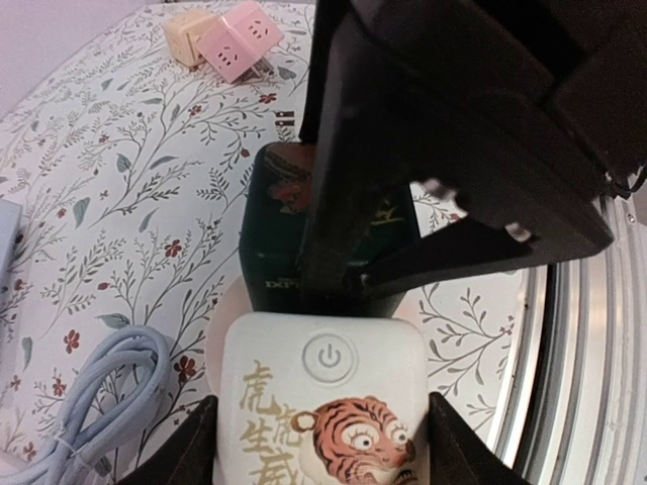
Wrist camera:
Could you tell me how far apart the point at [538, 358] and the point at [489, 287] really are?
=> Approximately 6.1 cm
what is distance of the point at [538, 358] to the camera
=> Approximately 19.0 cm
How much distance lies between the point at [392, 102] and the point at [488, 375], point to point?
=> Approximately 20.1 cm
What's the depth to the point at [392, 102]?
=> Approximately 3.4 cm
Estimate the distance from the camera to the point at [97, 197].
=> Approximately 26.4 cm
